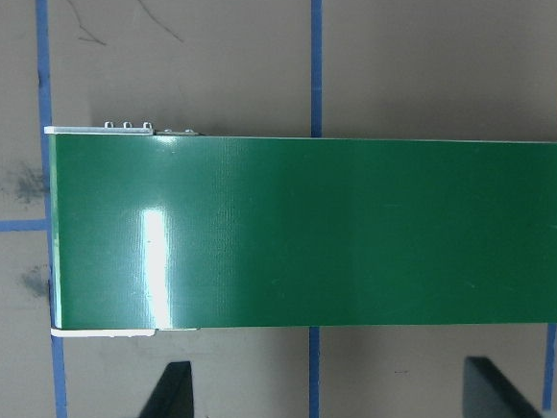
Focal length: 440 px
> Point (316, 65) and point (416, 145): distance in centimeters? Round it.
12 centimeters.
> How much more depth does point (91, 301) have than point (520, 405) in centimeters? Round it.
24 centimeters.
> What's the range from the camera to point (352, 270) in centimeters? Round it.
36 centimeters.
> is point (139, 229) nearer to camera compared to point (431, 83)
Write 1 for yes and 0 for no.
1
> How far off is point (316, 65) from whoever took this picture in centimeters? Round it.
40 centimeters.
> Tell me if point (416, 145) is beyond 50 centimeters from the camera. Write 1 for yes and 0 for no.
0
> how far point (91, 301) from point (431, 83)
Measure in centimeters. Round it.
35 centimeters.
